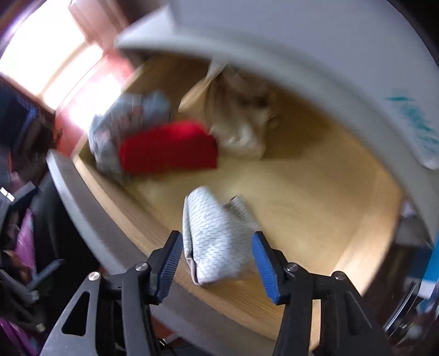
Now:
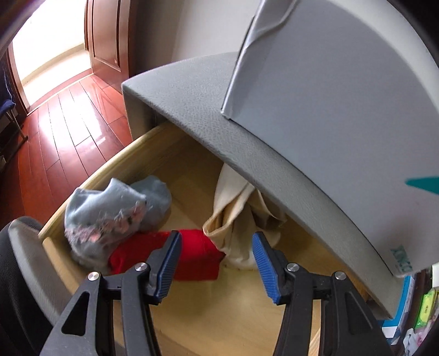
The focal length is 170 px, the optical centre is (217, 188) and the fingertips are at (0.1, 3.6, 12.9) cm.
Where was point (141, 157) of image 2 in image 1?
[144, 85]
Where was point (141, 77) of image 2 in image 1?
[126, 32]
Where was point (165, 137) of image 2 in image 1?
[161, 65]
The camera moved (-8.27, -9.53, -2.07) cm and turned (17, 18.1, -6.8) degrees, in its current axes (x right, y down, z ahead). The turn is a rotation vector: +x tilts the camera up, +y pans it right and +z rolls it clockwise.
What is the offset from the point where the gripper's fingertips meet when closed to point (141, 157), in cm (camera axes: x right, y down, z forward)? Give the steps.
Same point in image 1: (144, 85)
Lens distortion: too large to triangulate
Depth ~ 21.0 cm
Right of the camera ~ -10.2 cm
Down from the camera ~ -4.3 cm
Offset = (right, down, depth) - fingertips = (-10.2, -4.3, 21.0) - (0.1, 3.6, 12.9) = (-10.3, -7.9, 8.1) cm
Between the fingers? no
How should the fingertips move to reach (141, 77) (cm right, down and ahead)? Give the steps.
Same point in image 1: (126, 32)
Lens distortion: too large to triangulate
Depth ~ 13.9 cm
Right of the camera ~ -8.1 cm
Down from the camera ~ -12.0 cm
Offset = (right, down, depth) - fingertips = (-8.1, -12.0, 13.9) - (0.1, 3.6, 12.9) = (-8.2, -15.6, 1.0) cm
Between the fingers? no
